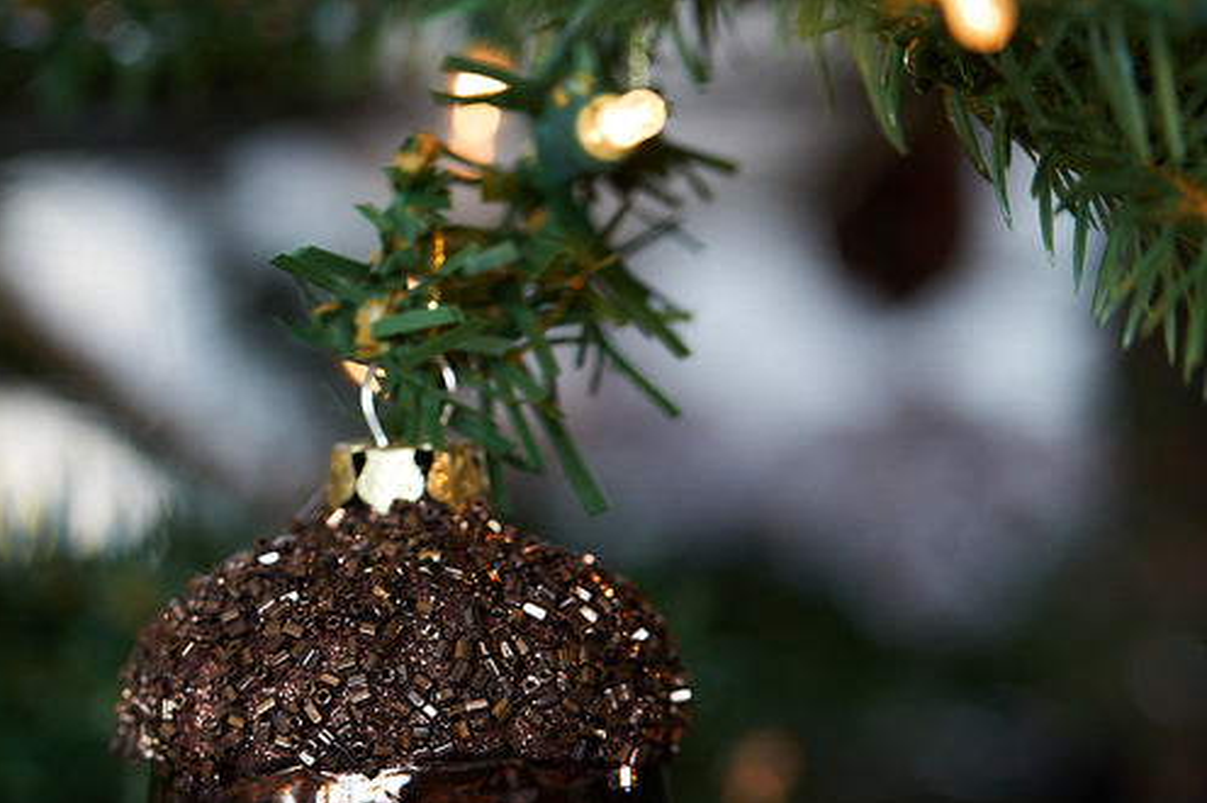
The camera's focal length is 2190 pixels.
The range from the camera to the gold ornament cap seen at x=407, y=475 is 280 millimetres.
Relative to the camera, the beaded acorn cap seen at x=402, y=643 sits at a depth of 260 millimetres.
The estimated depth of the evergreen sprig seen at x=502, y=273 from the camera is 293 millimetres.
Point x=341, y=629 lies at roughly 262 millimetres from the camera.
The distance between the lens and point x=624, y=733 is 267 millimetres.
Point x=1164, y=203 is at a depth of 242 millimetres.
